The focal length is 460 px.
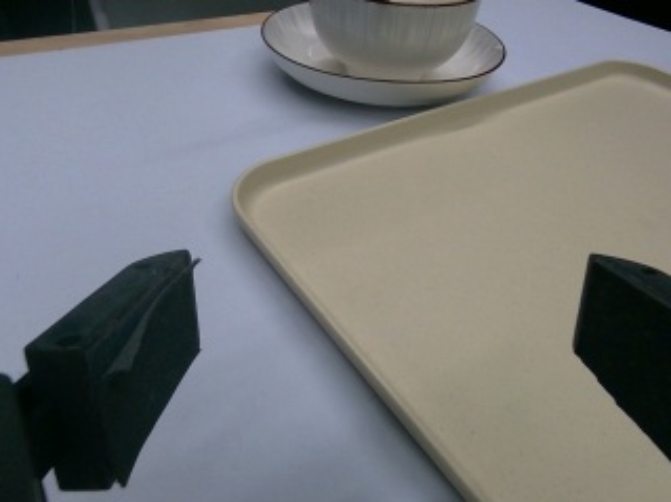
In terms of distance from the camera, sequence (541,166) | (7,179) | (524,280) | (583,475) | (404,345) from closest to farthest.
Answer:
(583,475)
(404,345)
(524,280)
(7,179)
(541,166)

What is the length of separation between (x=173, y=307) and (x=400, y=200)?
0.17m

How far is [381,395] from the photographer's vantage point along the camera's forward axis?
15.0 centimetres

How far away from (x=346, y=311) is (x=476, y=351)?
53mm

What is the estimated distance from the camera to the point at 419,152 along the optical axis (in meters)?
0.28

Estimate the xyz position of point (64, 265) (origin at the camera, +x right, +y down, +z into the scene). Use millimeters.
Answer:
(-116, 6, 196)

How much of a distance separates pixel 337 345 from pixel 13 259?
14.4 centimetres

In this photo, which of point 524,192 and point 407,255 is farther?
point 524,192

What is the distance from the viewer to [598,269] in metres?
0.09

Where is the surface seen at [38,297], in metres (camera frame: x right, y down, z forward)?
(-0.118, 0.018, 0.182)

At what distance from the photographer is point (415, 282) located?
198 millimetres

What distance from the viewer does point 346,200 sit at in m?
0.24

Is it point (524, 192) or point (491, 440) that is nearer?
point (491, 440)

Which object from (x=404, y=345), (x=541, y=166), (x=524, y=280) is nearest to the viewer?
(x=404, y=345)

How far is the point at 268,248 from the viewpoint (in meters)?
0.19

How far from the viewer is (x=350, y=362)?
0.17m

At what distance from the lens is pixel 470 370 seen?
0.17 m

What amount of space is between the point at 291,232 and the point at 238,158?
0.244 feet

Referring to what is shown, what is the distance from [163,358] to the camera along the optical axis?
8.0 cm

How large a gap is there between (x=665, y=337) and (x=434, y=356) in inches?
4.05

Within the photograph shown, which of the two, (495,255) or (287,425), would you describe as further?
(495,255)

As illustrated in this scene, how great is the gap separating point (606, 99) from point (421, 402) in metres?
0.31

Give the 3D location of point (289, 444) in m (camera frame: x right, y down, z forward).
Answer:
(-0.015, 0.062, 0.145)
